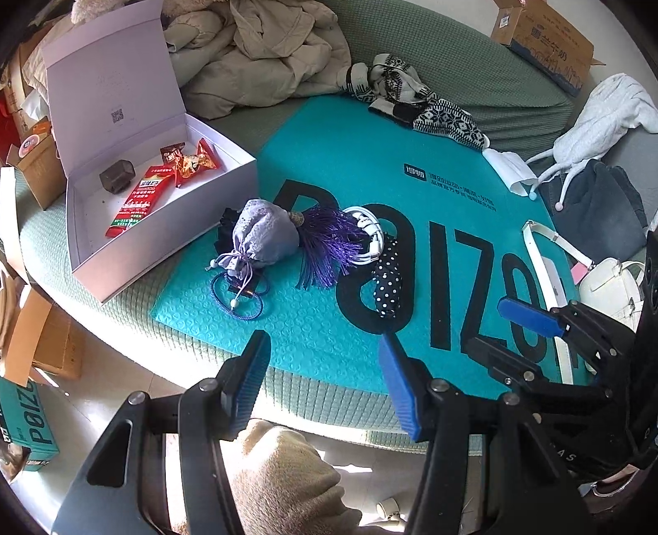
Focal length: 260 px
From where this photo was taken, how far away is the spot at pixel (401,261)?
28.3 cm
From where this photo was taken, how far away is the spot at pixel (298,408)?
22.4 cm
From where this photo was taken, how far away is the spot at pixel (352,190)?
33.5 cm
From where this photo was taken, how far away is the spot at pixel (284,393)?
21.1 cm
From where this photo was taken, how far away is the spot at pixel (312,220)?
26.7 cm
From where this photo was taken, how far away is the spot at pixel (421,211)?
33.6 cm
